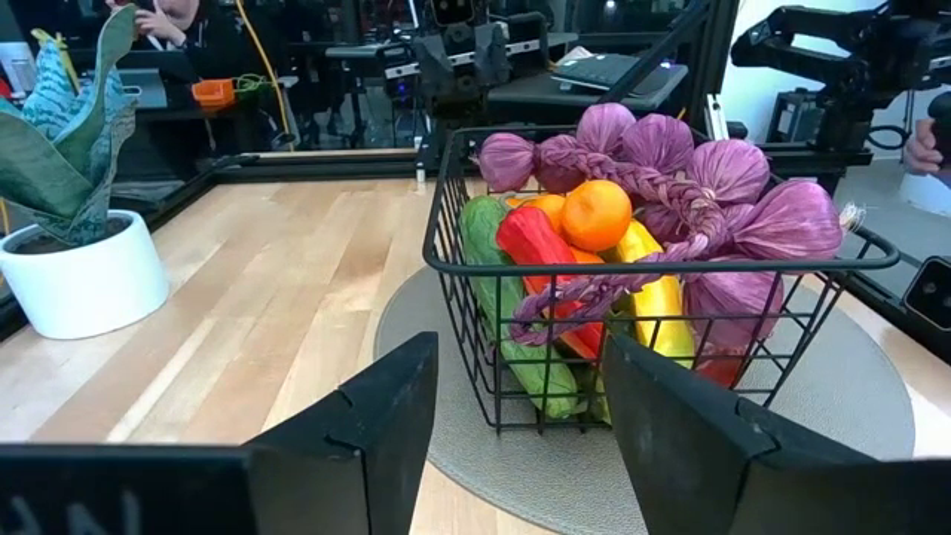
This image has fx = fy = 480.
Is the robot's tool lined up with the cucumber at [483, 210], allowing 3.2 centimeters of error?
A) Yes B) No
A)
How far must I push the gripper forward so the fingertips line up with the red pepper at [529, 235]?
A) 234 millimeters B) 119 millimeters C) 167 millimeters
C)
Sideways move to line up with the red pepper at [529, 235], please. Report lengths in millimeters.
right by 18 millimeters
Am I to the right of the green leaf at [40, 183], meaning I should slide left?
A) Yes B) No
A)
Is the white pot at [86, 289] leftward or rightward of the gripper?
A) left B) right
A)
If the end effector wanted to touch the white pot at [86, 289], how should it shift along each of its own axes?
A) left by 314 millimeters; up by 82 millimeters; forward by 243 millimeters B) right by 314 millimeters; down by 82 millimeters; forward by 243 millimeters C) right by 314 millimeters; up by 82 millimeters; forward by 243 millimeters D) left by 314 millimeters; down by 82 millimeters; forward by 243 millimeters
D)
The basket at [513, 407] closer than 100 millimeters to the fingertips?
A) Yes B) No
B)
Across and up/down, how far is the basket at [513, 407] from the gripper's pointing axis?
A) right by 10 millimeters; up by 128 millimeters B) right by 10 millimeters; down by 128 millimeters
B)
